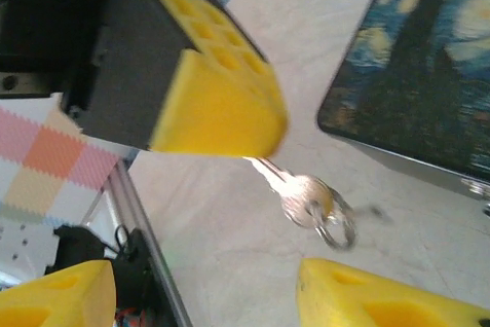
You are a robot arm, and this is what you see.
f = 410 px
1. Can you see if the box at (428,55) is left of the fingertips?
no
